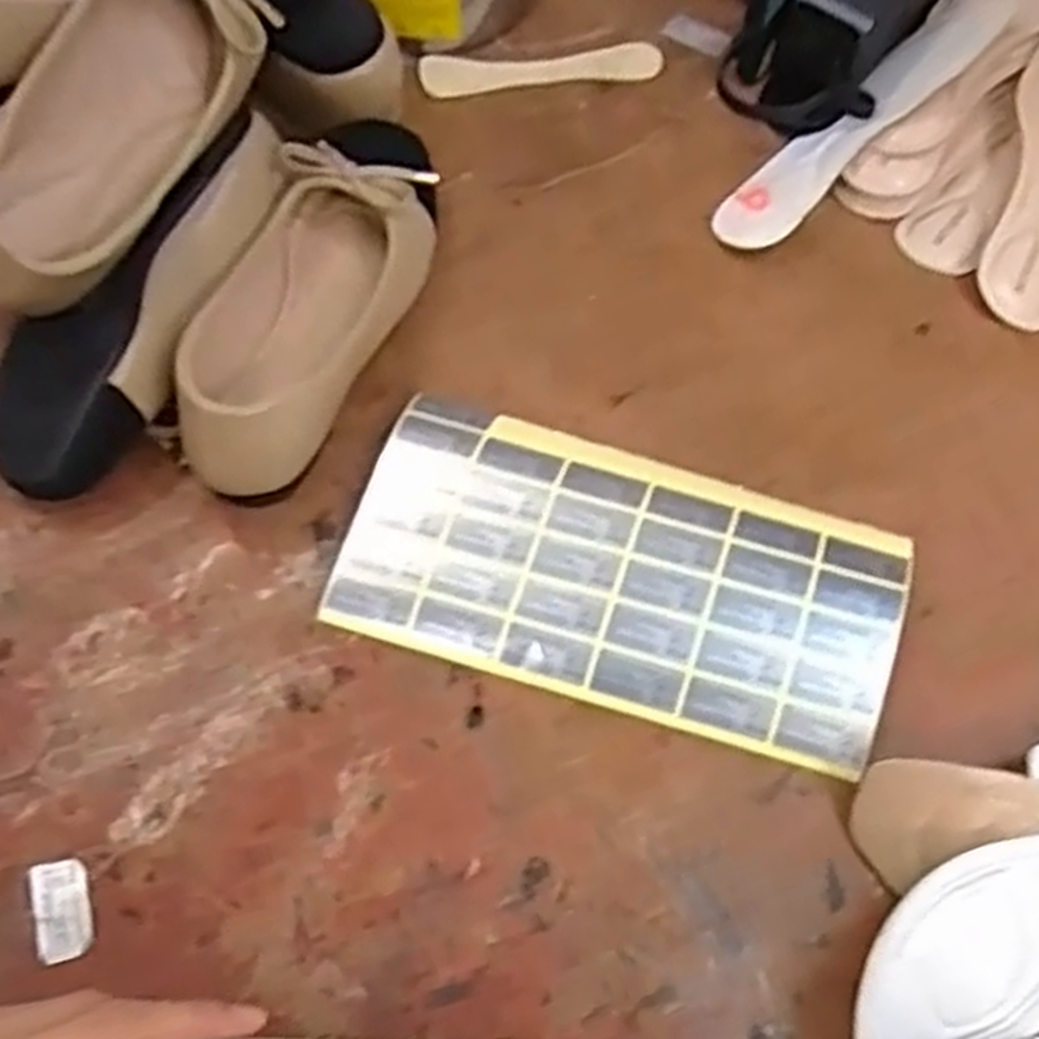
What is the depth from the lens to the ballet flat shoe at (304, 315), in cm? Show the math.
Edge pixels: (410, 133), (204, 486)
True size across the view ≈ 20.3 cm
Size in pixels = √((410 - 204)² + (486 - 133)²) = 409 px
Focal length ≈ 1080 px
Depth = focal length × true size / size in pixels = 1080 × 20.3 / 409 = 53.6 cm
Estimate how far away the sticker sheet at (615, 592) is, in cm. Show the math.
Edge pixels: (358, 503), (895, 663)
True size across the view ≈ 25.6 cm
Size in pixels = √((895 - 358)² + (663 - 503)²) = 560 px
Depth = focal length × true size / size in pixels = 1080 × 25.6 / 560 = 49.4 cm
